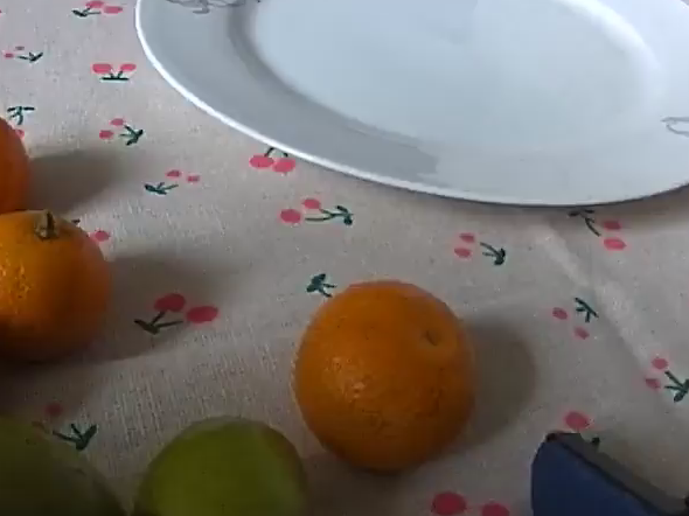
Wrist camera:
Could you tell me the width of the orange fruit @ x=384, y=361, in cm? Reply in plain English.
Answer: The orange fruit @ x=384, y=361 is approximately 3.2 centimeters in width.
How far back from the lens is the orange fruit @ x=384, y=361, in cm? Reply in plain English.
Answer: Along the camera's viewing axis, the orange fruit @ x=384, y=361 is 14.6 centimeters out.
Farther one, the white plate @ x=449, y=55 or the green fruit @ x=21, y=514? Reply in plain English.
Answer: In terms of distance to the camera, between the white plate @ x=449, y=55 and the green fruit @ x=21, y=514 the larger belongs to the white plate.
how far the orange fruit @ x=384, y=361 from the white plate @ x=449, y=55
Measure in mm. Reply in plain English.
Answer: The 3D distance between the orange fruit @ x=384, y=361 and the white plate @ x=449, y=55 comes to 159 millimeters.
